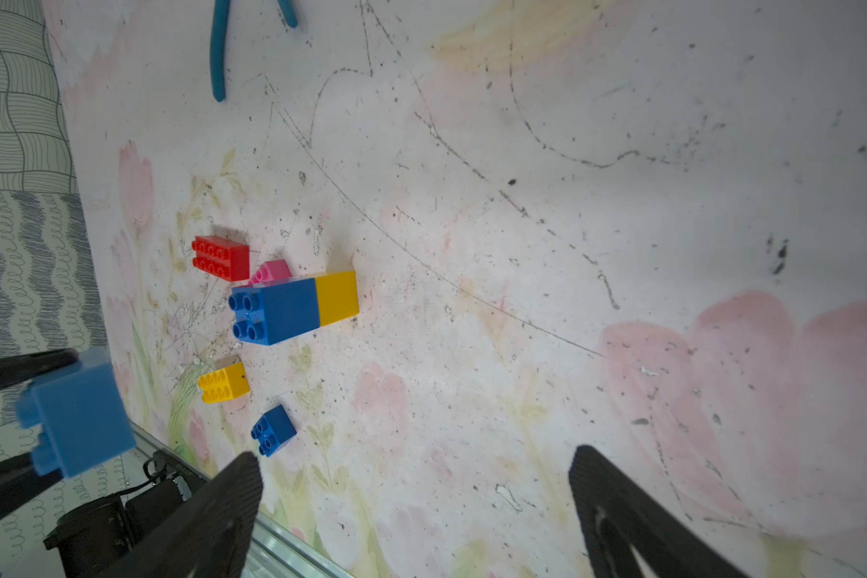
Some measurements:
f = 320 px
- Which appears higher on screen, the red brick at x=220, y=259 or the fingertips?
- The red brick at x=220, y=259 is higher in the frame.
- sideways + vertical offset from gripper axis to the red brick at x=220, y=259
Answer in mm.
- The in-plane displacement from the gripper axis to the red brick at x=220, y=259 amounts to 180 mm left and 28 mm down.
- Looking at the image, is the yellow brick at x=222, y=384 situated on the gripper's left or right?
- To bring the tool in line with the yellow brick at x=222, y=384, nudge it left.
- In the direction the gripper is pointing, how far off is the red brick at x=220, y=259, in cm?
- Counting only the direction the gripper points, the red brick at x=220, y=259 is ahead of the jaw tips by 22 cm.
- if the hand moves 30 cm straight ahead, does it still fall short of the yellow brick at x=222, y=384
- no
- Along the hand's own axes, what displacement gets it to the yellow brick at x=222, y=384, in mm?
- The TCP reaches the yellow brick at x=222, y=384 after a tool-frame translation of 202 mm left, 154 mm down and 199 mm forward.
